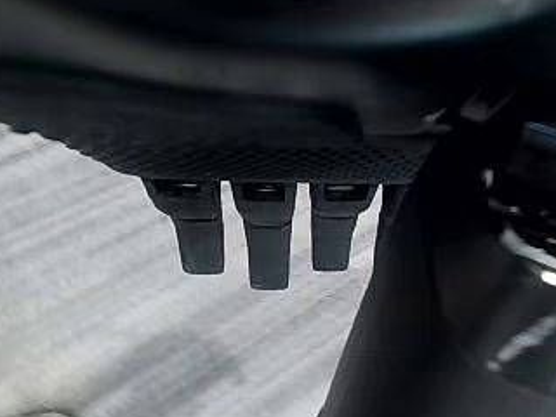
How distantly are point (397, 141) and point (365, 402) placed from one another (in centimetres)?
3.4

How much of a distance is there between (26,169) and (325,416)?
586mm

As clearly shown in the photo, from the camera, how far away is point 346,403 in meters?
0.07

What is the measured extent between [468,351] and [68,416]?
0.53 metres

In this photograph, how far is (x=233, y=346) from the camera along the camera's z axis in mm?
563

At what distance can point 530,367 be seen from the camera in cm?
5.0

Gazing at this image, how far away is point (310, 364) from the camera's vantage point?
0.57 meters

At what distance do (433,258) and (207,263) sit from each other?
0.394ft

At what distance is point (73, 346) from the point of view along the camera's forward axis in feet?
1.72

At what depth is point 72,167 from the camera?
603mm

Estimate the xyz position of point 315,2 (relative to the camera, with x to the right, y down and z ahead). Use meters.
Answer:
(0.003, -0.018, 0.049)

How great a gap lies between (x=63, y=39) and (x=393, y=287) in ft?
0.14

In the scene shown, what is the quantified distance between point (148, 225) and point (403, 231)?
558mm

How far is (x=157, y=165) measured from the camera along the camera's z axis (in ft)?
0.27

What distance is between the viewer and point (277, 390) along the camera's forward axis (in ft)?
1.82

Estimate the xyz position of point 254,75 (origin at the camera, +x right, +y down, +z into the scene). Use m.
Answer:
(-0.002, -0.013, 0.056)

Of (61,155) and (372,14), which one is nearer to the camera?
(372,14)

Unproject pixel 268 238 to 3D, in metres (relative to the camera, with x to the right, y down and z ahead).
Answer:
(-0.003, 0.009, 0.158)

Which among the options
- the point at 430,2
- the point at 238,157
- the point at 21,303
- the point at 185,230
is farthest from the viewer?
the point at 21,303

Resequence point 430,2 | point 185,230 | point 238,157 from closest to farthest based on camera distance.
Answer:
point 430,2, point 238,157, point 185,230

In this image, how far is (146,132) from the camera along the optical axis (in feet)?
0.23

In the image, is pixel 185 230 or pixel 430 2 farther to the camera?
pixel 185 230

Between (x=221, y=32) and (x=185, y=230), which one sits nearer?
(x=221, y=32)
